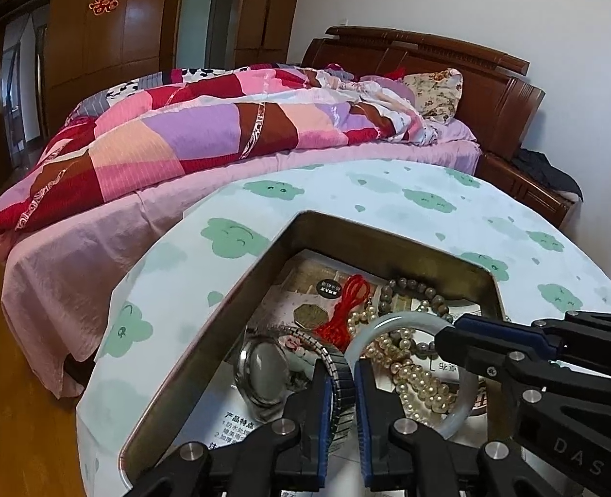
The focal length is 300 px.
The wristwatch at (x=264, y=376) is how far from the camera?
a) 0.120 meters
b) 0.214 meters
a)
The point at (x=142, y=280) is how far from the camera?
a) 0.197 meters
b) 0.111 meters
a)
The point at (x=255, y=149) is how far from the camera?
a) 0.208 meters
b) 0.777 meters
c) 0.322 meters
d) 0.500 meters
b)
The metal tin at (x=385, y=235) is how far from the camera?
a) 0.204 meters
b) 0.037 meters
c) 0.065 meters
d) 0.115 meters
a)
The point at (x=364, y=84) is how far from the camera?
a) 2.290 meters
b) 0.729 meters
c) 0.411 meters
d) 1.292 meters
d)
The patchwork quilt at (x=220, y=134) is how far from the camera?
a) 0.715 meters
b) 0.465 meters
a)
